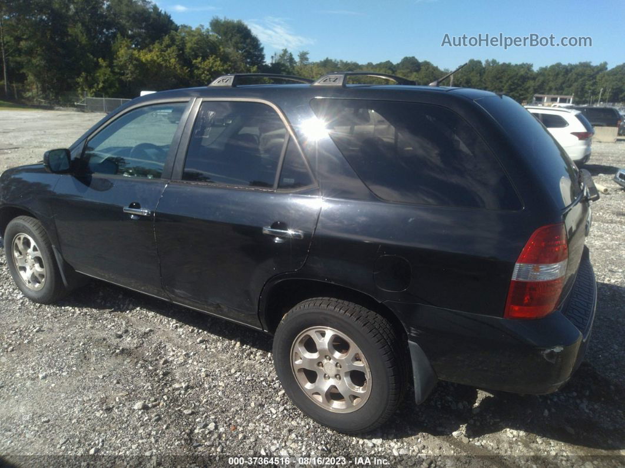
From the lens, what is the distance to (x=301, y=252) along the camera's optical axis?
269 cm

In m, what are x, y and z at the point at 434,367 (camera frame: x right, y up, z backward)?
(0.62, -0.68, -2.50)

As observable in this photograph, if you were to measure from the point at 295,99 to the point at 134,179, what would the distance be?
1.40 meters

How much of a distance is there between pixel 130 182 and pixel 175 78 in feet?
185

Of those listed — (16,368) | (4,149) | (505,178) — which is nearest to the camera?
(505,178)

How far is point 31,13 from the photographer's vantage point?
2072 inches

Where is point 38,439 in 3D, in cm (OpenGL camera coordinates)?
(-153, -115, -274)

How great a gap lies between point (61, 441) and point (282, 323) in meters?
1.38

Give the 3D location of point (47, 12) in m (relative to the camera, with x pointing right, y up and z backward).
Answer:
(-28.88, 24.16, -53.50)

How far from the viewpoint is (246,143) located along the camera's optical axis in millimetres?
3119

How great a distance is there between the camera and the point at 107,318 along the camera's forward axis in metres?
4.13

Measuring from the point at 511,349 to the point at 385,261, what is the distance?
0.71 metres

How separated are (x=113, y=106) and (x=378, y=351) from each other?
41.0 m

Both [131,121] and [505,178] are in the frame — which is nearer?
[505,178]

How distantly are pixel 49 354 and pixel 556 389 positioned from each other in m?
3.34

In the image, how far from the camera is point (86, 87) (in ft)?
165

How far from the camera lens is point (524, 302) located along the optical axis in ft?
7.40

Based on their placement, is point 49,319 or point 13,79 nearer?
point 49,319

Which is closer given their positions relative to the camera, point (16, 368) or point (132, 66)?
point (16, 368)

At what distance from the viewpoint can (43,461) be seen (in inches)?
102

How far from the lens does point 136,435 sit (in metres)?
2.78

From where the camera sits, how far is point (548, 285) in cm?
228

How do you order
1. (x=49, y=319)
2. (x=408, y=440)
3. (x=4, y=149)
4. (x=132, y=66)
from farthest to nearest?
(x=132, y=66) > (x=4, y=149) > (x=49, y=319) > (x=408, y=440)
